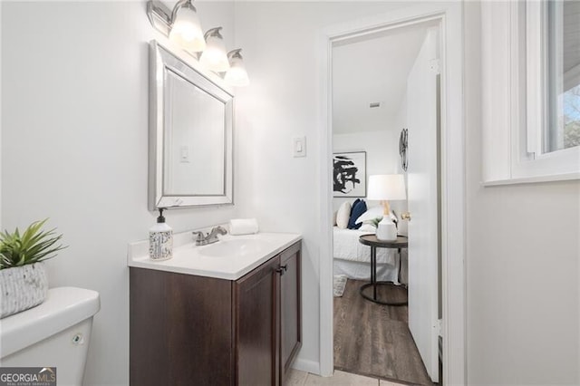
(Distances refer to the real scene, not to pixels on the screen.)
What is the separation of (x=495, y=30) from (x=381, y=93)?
213 cm

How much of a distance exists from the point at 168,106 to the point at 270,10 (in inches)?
42.0

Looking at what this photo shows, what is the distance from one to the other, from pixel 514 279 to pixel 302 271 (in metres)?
1.01

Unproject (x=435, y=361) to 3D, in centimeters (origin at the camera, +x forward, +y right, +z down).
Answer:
(138, 83, 96)

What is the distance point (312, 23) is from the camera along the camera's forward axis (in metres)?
1.54

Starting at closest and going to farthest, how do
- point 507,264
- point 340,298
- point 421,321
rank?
point 507,264 < point 421,321 < point 340,298

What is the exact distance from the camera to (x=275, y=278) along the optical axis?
112cm

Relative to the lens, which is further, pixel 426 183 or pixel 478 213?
pixel 426 183

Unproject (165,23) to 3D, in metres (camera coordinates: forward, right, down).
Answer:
(1.14, -0.59, -0.80)

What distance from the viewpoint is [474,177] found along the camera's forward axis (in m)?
1.22

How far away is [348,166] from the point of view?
4586 millimetres

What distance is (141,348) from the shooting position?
3.13 ft

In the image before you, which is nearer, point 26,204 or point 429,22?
point 26,204

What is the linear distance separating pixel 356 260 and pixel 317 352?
5.09ft

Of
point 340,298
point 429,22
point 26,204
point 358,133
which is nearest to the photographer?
point 26,204

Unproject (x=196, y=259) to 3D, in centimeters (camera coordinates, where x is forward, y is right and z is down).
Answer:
(99, -38, 27)

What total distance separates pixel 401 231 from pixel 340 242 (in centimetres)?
72

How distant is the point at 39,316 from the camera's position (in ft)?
1.78

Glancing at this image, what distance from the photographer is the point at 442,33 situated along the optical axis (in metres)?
1.30

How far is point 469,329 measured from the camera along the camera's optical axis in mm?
1242

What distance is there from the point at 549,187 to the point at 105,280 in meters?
1.45

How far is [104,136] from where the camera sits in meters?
0.90

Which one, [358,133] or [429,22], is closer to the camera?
[429,22]
